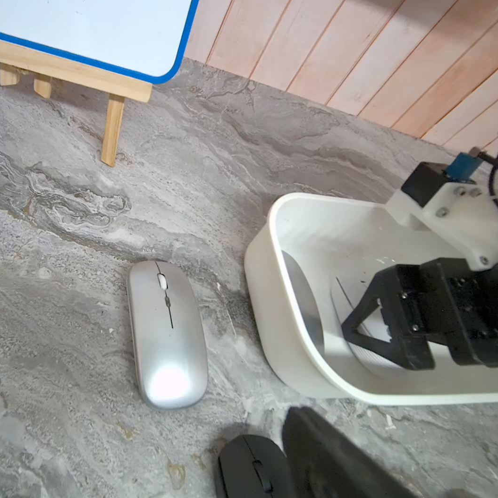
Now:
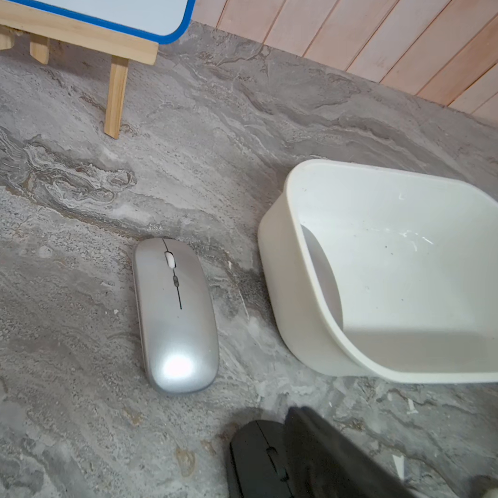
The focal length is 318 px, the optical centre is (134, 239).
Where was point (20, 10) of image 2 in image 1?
[27, 52]
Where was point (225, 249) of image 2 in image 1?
[214, 272]
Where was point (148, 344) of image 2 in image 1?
[141, 361]
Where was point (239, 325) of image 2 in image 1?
[227, 344]
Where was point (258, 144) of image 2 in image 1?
[245, 172]
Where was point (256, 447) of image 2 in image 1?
[243, 460]
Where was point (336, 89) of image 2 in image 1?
[317, 122]
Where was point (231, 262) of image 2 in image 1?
[219, 284]
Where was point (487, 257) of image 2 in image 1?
hidden
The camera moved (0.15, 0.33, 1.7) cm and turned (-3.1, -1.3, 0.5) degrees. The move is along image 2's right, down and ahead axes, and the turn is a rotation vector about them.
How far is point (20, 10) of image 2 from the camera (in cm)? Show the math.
Same point in image 1: (27, 52)
Lens distortion: small, but non-square pixels can throw off triangulation
Depth ≈ 23.2 cm
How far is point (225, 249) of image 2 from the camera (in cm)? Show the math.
Same point in image 1: (214, 272)
Lens distortion: small
Corrected for the turn = (214, 272) rotated by (3.1, 1.3, -0.5) degrees = (222, 254)
Disparity in y = 254 - 249 = 5 px, too small to triangulate
Depth ≈ 28.3 cm
